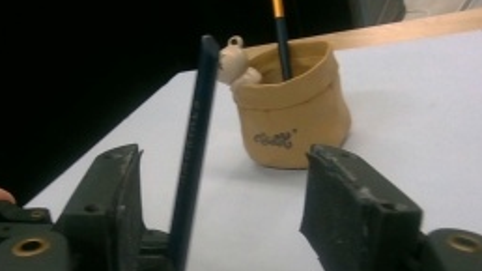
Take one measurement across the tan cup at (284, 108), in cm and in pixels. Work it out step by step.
Real size ≈ 7.5 cm
Endpoints: (240, 119), (341, 95)
Apparent size = sqrt((341 - 240)^2 + (119 - 95)^2) = 104 px
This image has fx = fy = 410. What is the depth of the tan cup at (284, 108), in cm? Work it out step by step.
Depth = focal length * real size / apparent size = 410 * 7.5 / 104 = 29.6 cm
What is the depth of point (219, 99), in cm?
49.3
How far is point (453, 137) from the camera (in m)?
0.274
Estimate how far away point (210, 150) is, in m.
0.404
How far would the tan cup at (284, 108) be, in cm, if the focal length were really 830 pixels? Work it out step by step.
Depth = focal length * real size / apparent size = 830 * 7.5 / 104 = 59.9 cm
